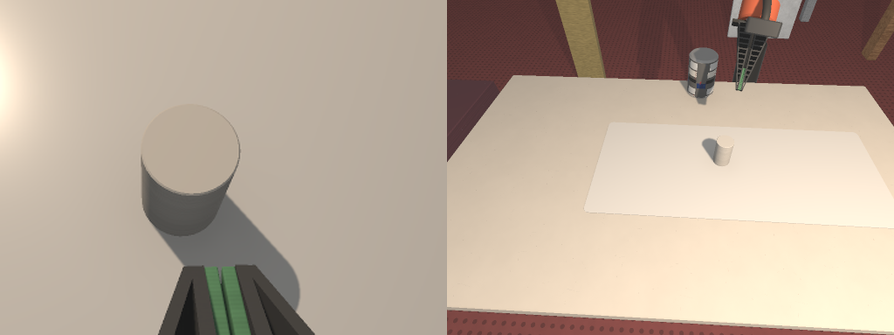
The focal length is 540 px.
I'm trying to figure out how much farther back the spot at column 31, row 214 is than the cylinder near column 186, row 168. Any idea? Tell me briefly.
46 millimeters behind.

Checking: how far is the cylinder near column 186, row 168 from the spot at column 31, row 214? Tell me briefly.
Just about 90 millimeters.

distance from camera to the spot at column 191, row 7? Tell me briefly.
Depth: 289 millimeters.

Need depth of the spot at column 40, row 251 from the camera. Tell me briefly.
231 millimeters or so.

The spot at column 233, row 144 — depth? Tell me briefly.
197 millimeters, roughly.

